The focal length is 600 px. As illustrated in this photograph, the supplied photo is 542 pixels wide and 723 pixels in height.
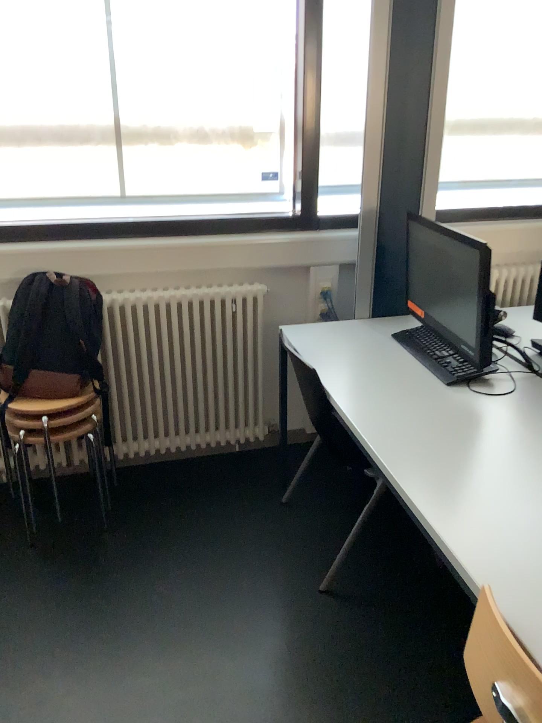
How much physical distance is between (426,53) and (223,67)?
2.73 feet

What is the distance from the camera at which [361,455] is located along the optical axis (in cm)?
163

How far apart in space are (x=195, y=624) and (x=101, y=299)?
128cm

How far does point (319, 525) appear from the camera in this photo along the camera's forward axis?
95.0 inches

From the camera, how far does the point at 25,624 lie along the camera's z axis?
194 cm

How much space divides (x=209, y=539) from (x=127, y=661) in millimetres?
591

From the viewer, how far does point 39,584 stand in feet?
6.90

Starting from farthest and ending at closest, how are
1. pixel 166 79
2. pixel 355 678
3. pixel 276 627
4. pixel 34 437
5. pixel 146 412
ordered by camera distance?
pixel 146 412 > pixel 166 79 > pixel 34 437 > pixel 276 627 > pixel 355 678

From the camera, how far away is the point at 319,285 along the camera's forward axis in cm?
266

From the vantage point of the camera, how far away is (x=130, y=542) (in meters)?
2.31

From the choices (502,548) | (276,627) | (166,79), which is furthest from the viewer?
(166,79)

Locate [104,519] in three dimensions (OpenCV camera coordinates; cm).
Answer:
(-66, 66, 241)

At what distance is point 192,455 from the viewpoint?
111 inches

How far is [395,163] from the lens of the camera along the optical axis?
232 cm

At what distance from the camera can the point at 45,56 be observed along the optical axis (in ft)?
7.70

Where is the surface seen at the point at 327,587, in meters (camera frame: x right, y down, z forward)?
(0.20, 0.81, 2.08)

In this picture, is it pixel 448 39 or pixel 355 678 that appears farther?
pixel 448 39

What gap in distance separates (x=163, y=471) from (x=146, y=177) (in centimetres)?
130

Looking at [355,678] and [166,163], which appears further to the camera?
[166,163]

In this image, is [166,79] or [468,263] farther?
[166,79]

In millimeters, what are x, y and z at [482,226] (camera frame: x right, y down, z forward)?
(994, -596, 2814)

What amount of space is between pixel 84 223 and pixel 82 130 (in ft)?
1.22

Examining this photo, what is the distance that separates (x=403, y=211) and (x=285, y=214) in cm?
60
